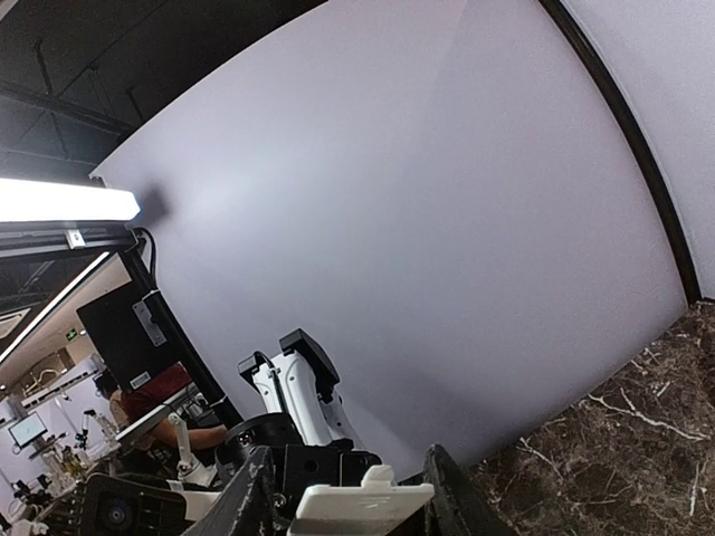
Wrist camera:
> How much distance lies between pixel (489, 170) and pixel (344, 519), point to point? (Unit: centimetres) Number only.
68.0
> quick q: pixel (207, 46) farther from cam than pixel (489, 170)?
Yes.
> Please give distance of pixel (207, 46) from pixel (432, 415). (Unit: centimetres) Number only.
324.4
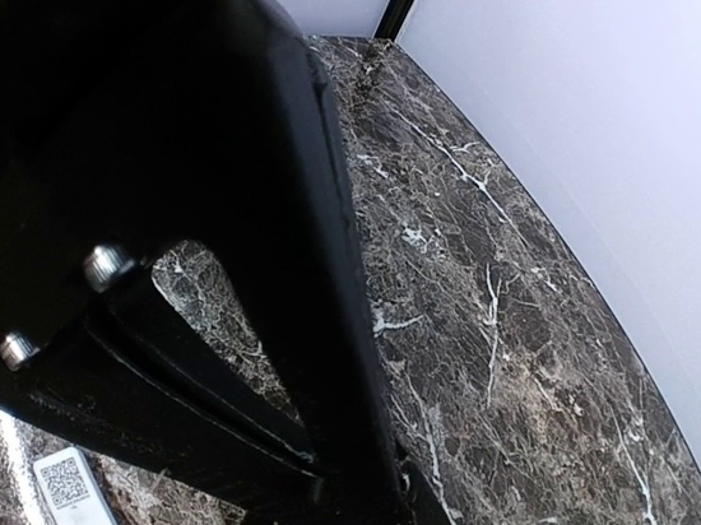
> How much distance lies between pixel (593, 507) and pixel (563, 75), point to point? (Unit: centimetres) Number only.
54.6
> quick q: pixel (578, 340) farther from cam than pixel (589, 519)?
Yes.
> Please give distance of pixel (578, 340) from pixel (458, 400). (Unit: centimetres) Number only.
20.3
